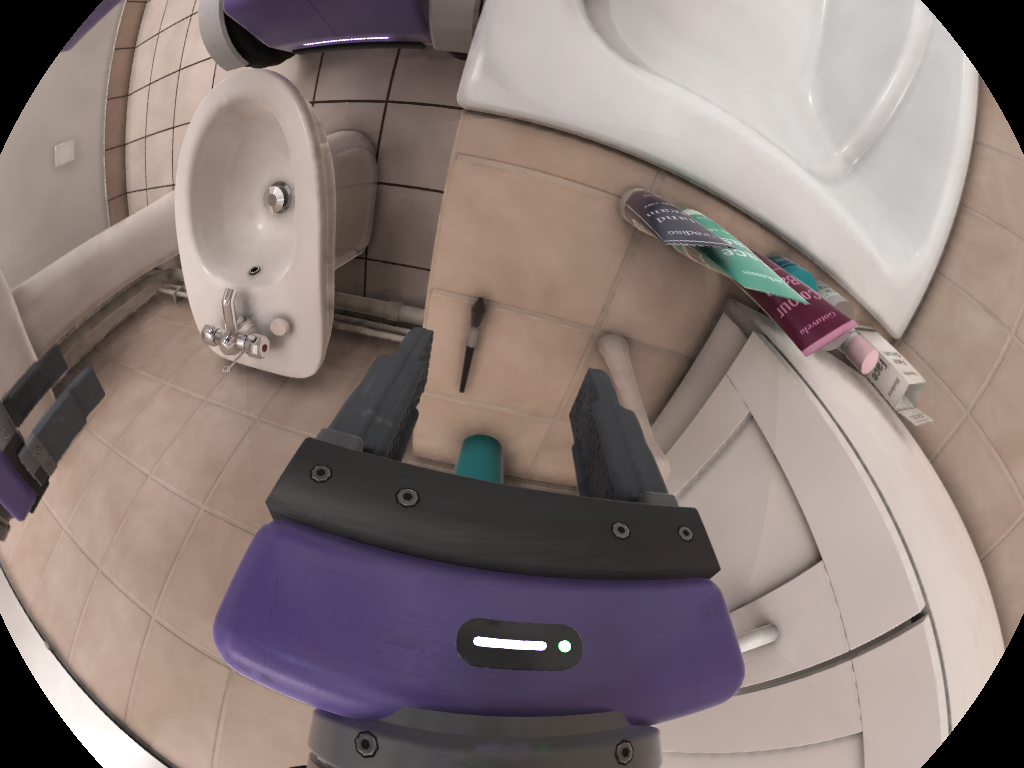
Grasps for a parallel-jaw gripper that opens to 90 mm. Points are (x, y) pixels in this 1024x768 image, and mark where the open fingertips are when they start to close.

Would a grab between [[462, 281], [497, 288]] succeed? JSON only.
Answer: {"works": false, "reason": "misses"}

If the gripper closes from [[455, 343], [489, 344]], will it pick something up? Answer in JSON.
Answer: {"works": true}

